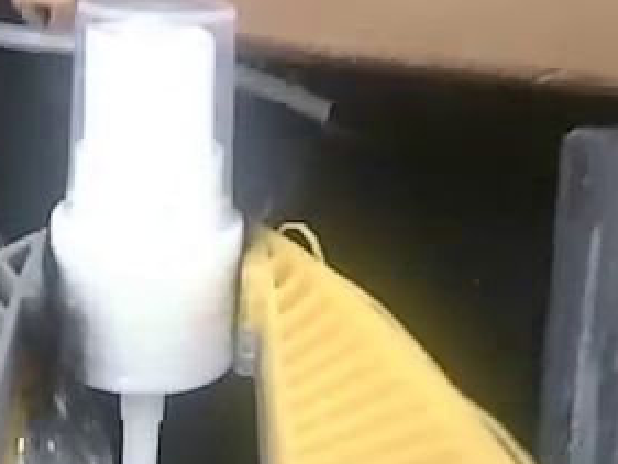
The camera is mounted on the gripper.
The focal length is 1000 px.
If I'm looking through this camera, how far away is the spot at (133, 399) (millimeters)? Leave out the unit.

129

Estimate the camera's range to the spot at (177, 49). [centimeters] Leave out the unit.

10.8

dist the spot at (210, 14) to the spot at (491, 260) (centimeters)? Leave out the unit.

11.1

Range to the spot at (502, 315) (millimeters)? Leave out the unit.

206

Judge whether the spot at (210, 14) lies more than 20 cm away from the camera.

nope

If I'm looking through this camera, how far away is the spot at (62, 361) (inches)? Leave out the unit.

4.9

